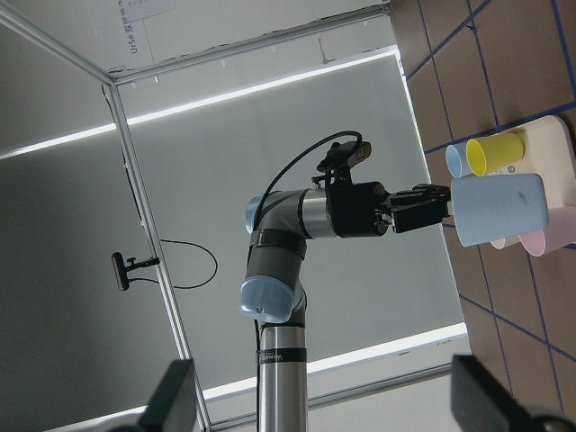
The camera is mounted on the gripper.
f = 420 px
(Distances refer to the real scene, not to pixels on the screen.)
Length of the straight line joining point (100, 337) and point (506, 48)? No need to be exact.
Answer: 2.5 m
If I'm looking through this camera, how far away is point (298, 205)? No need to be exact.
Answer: 0.6 m
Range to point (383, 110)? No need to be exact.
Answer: 2.4 m
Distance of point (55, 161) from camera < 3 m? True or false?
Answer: true
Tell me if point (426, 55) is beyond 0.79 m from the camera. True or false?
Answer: true
